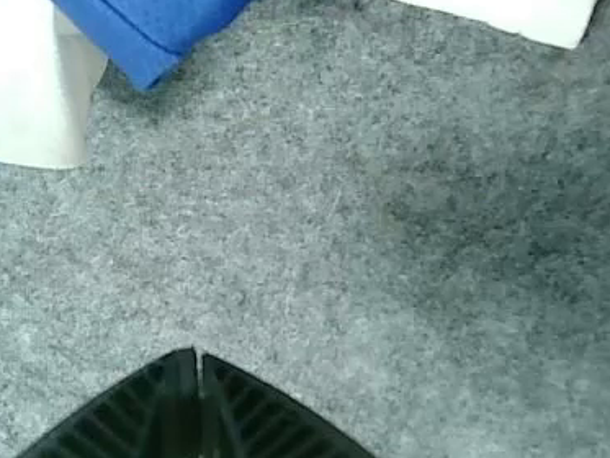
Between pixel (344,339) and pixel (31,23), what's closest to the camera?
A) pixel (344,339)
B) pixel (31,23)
B) pixel (31,23)
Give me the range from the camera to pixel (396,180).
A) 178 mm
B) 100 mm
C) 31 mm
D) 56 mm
A) 178 mm
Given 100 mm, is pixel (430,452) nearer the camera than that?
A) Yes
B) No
B) No
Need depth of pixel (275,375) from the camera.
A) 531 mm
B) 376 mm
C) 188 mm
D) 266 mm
C) 188 mm
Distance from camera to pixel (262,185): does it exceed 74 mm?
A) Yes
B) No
A) Yes
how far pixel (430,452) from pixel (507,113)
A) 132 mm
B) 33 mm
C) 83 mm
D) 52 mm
C) 83 mm
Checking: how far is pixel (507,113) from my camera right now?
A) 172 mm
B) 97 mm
A) 172 mm
